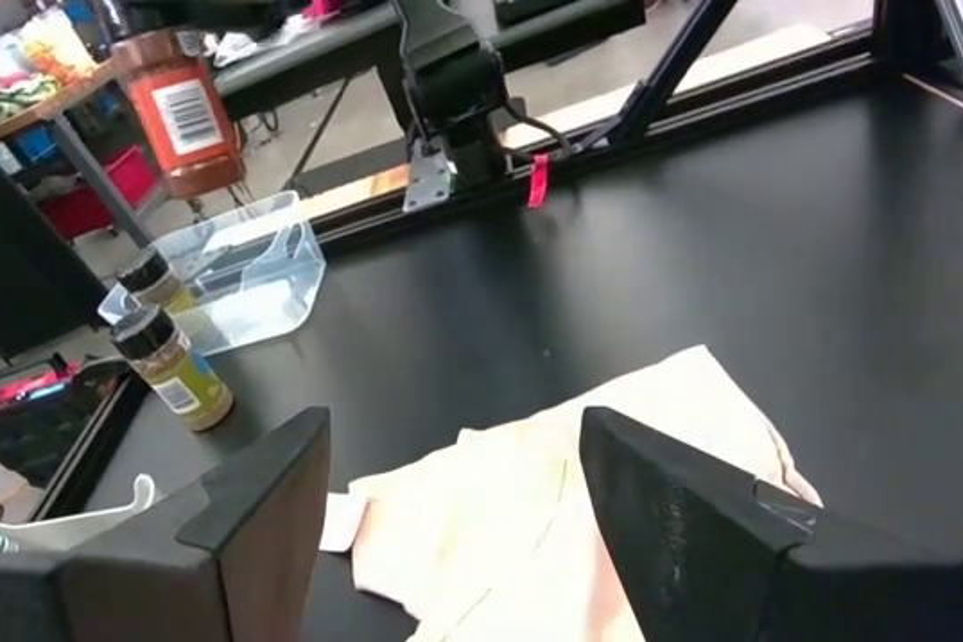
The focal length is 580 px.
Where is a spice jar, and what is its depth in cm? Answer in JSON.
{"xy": [146, 338], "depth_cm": 42.8}
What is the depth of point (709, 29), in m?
0.479
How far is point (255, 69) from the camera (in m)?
0.887
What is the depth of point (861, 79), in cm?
48.4
